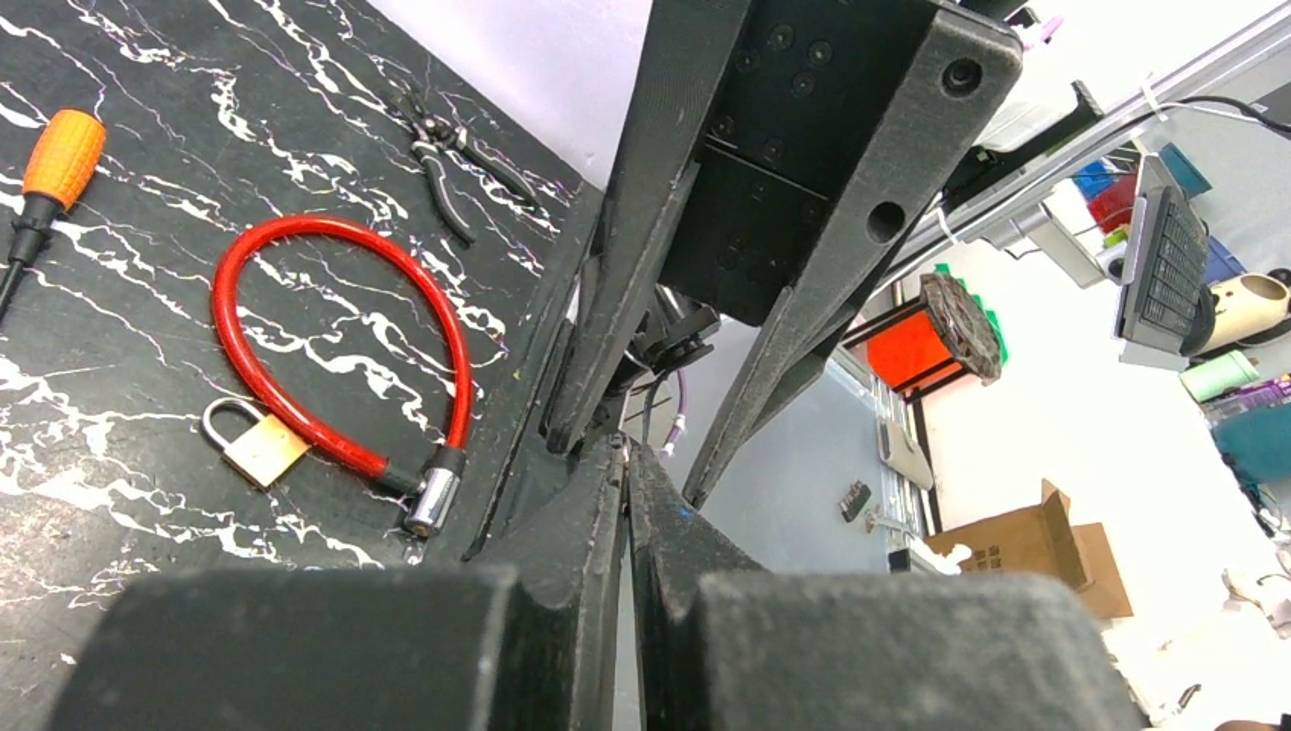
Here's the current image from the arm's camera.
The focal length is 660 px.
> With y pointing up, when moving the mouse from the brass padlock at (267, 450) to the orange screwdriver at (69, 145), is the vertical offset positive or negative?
positive
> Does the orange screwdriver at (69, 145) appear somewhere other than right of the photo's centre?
yes
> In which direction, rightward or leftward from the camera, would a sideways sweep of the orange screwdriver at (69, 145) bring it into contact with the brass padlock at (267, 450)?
rightward
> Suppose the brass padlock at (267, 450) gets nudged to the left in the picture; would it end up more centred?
no
